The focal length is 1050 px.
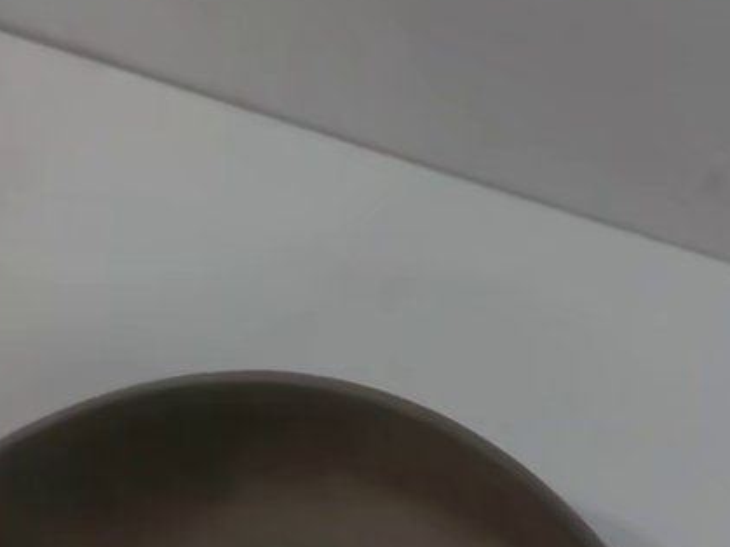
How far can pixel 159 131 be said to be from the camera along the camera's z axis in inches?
18.01

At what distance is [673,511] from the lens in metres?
0.326

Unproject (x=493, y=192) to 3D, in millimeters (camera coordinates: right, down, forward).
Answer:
(52, -33, 424)

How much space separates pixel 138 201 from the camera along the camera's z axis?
0.431m

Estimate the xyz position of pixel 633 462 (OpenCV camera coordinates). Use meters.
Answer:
(0.087, 0.062, 0.338)

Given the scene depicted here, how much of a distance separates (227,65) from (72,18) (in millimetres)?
79

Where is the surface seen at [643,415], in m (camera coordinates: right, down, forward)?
(0.094, 0.048, 0.349)

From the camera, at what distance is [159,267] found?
0.407 meters

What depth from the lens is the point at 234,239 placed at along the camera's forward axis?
0.415 m

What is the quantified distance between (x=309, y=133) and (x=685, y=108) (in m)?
0.165

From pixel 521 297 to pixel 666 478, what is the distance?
87mm

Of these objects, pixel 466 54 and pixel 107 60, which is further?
pixel 107 60

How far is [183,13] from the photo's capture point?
0.440 m

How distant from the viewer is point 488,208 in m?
0.418

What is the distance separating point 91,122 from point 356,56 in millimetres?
127

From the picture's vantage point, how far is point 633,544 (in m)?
0.320

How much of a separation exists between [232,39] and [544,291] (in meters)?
0.164

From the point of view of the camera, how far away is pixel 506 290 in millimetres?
389

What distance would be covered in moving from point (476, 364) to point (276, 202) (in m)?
0.113

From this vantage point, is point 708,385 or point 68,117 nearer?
point 708,385
